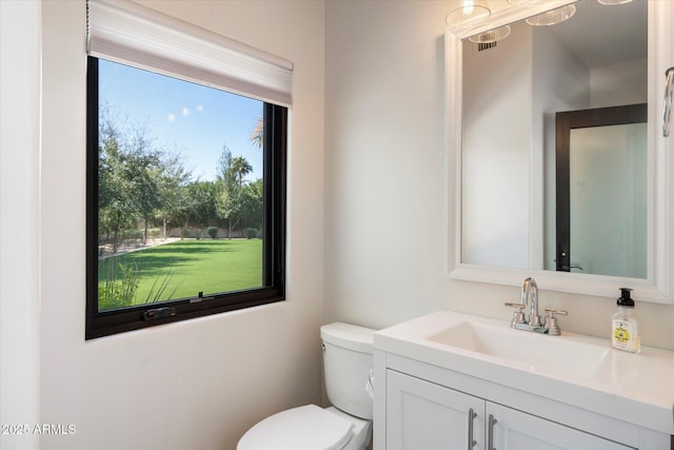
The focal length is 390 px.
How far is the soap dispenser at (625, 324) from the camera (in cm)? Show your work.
Endpoints: (625, 287), (625, 351)
Physical size ≈ 18.0 cm
Size in the image = 351 - 287 = 64 px
Distance from the camera = focal length * physical size / size in the image = 390 * 18.0 / 64 = 109.7 cm
